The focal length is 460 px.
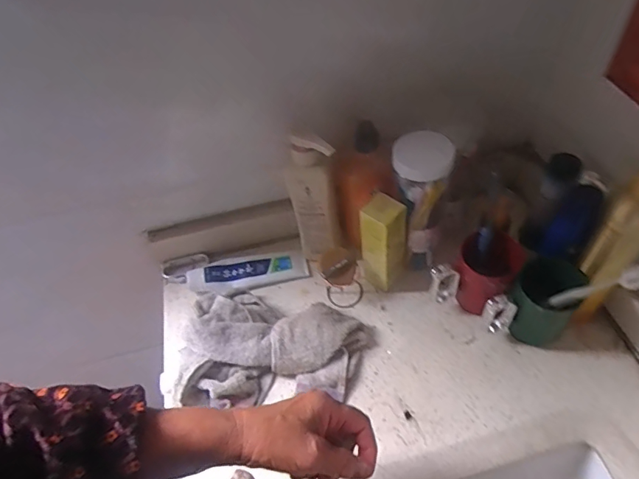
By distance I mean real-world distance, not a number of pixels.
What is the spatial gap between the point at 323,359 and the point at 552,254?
30.7 cm

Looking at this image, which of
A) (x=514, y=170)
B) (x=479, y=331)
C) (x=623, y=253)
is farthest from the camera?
(x=514, y=170)

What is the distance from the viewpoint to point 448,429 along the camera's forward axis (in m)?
0.517

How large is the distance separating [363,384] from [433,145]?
0.300 m

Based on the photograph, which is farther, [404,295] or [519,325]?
[404,295]

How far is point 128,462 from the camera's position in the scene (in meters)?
0.330

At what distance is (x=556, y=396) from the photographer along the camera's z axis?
0.527m

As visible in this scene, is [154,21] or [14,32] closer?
[154,21]

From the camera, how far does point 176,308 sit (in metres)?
0.656

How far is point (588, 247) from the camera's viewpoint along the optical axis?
50.8 centimetres

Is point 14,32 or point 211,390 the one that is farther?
point 14,32

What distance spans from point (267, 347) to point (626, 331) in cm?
44.1

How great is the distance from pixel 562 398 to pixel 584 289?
13.3cm

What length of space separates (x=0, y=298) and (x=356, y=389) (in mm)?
583

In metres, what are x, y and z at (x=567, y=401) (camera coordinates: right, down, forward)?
(0.288, 0.189, 0.520)

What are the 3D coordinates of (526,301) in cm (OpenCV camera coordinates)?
(23.6, 7.1, 51.2)

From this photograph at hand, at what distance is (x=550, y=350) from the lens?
0.559 m

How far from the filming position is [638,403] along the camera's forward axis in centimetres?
51.6

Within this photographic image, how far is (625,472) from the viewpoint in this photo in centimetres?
47.3

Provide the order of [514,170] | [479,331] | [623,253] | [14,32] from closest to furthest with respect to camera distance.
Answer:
[623,253] < [479,331] < [514,170] < [14,32]

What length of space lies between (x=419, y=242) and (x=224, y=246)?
29.2cm

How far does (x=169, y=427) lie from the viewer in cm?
35.3

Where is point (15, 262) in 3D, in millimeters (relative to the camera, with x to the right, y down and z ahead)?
(-455, 35, 700)
